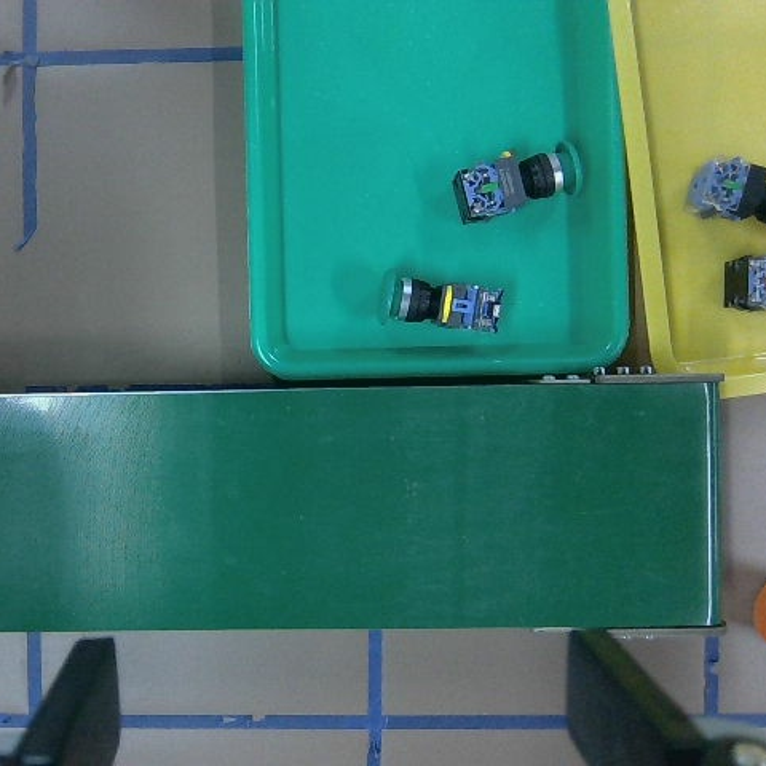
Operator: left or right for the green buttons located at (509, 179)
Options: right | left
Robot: right
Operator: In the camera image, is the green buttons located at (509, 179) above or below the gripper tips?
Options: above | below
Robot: above
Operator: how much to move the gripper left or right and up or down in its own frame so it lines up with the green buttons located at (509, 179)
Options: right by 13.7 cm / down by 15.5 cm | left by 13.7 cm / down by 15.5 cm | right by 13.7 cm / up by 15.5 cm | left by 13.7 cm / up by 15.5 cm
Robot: right by 13.7 cm / up by 15.5 cm
